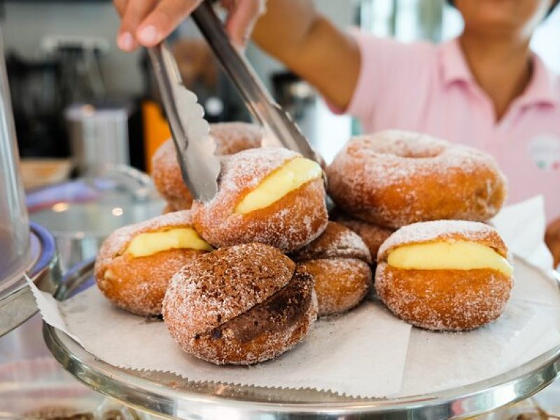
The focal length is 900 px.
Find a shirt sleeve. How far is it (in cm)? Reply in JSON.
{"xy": [387, 72], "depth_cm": 112.4}
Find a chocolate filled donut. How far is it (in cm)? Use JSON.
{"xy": [240, 304], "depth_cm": 43.2}
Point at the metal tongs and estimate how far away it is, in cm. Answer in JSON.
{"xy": [187, 126], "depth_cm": 50.2}
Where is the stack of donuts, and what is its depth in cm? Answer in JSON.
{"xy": [305, 254], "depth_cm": 50.3}
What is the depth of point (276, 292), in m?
0.442
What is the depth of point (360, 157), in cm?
54.0
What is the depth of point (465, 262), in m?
0.476
